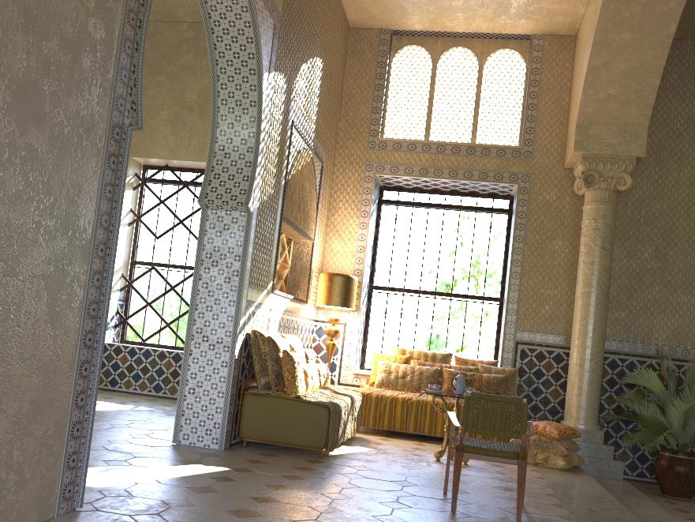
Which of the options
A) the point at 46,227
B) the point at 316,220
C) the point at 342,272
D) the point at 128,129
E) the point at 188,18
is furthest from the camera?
the point at 188,18

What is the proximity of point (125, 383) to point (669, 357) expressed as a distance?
10490mm

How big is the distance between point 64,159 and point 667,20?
9800 millimetres

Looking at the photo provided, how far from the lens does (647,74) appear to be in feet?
38.9

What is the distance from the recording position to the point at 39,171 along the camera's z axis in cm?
469

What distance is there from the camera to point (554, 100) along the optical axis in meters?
13.8

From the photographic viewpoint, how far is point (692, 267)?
13.0 m

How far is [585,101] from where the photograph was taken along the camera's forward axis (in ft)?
40.4

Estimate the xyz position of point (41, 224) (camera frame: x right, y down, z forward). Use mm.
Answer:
(-2077, -245, 4744)

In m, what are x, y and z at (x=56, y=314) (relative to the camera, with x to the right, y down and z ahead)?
(-2.09, 0.39, 4.99)

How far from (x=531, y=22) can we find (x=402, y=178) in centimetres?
378

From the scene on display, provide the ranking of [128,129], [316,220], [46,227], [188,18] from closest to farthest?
[46,227], [128,129], [316,220], [188,18]

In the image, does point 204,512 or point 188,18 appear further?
point 188,18

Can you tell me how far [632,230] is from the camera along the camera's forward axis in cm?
1323

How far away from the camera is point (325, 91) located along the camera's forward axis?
12.9 m

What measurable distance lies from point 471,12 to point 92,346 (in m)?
10.5

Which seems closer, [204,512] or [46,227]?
[46,227]

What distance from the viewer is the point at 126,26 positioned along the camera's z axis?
5.67 m

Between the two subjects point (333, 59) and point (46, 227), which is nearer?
point (46, 227)

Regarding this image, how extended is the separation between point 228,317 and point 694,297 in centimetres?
882

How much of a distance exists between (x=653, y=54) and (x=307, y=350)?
24.3 feet

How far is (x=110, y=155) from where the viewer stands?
5559mm

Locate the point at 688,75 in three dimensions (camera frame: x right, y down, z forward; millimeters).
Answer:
(6432, -3489, 13450)
